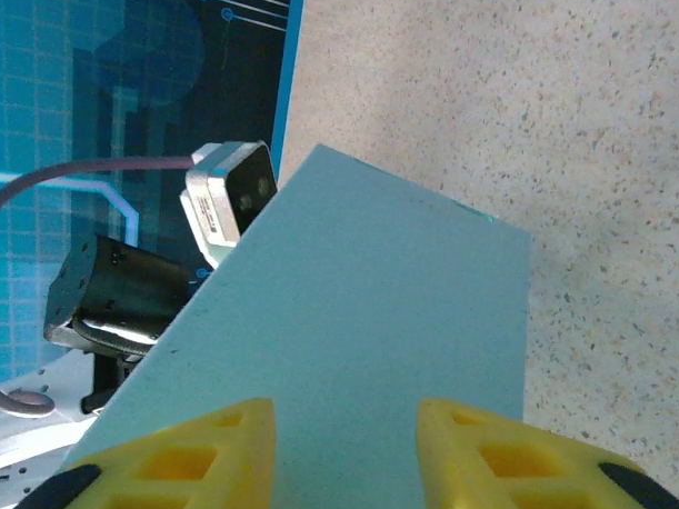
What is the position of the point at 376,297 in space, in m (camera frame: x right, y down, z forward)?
(0.012, 0.014, 0.146)

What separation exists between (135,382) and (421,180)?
0.304 m

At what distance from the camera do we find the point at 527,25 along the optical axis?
0.280 m

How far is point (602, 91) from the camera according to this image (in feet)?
0.768

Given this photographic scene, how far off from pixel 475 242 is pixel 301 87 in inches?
20.30

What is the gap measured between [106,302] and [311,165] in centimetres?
14.8

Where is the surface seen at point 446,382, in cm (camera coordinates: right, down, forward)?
(3.2, 3.9, 13.1)

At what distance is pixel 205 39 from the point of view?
2.209ft

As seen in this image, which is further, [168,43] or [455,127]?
[168,43]

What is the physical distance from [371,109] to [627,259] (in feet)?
0.979

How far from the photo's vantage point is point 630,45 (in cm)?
22.2

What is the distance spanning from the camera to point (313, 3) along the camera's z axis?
0.598m

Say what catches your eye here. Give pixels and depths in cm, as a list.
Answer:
- paper box (370, 297): 14.6 cm

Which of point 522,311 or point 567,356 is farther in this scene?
point 567,356

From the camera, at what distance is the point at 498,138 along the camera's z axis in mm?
298

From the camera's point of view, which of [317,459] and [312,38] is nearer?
[317,459]

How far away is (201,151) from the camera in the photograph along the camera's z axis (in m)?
0.226

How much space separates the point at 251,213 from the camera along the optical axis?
21.6 cm
